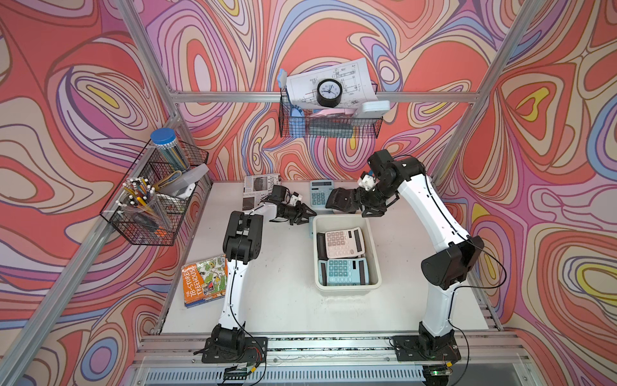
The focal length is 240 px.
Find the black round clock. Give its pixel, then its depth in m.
(329, 91), 0.800 m
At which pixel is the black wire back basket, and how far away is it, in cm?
(294, 123), 80.9 cm
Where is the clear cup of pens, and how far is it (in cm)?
(138, 197), 57.2 cm
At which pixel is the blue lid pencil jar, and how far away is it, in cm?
(165, 139), 70.3 cm
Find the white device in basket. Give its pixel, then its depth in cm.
(371, 108), 72.2 cm
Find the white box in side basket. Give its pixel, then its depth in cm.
(183, 187), 73.6 cm
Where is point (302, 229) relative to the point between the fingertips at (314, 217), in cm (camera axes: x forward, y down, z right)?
-1.2, 5.2, -5.4
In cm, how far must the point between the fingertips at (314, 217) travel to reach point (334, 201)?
11.7
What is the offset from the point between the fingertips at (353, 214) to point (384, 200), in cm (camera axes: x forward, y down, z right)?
-11.7, -4.5, 6.7
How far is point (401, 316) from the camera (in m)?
0.83
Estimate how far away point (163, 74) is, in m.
0.84
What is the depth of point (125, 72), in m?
0.70
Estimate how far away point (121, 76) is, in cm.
69.5
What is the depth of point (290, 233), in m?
1.02
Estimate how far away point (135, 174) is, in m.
0.72
